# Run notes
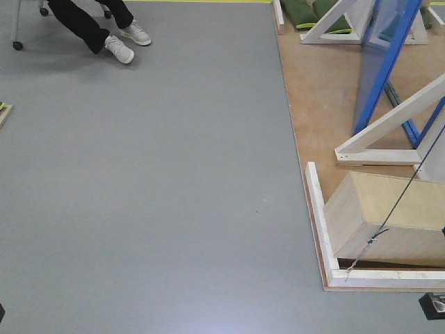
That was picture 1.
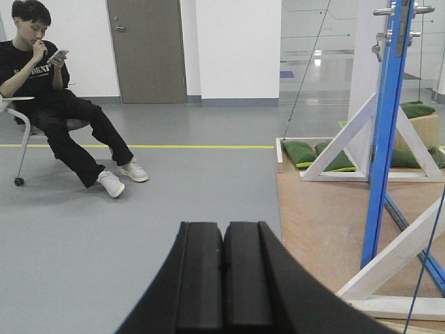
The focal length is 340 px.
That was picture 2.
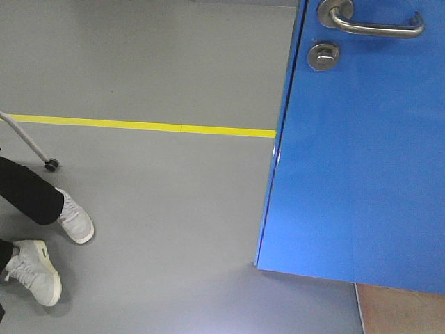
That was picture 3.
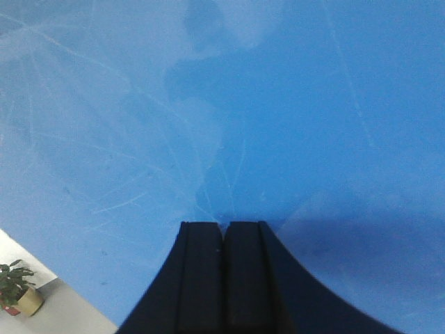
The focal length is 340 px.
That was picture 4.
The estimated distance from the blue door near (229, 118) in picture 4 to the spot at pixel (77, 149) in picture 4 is 6 cm.
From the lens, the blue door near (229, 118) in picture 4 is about 11 cm away.
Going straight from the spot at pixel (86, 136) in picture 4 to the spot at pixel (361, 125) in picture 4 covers 9 cm.
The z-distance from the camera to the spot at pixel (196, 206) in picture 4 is 13 cm.
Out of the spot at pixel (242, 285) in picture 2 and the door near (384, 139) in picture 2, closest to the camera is the spot at pixel (242, 285) in picture 2.
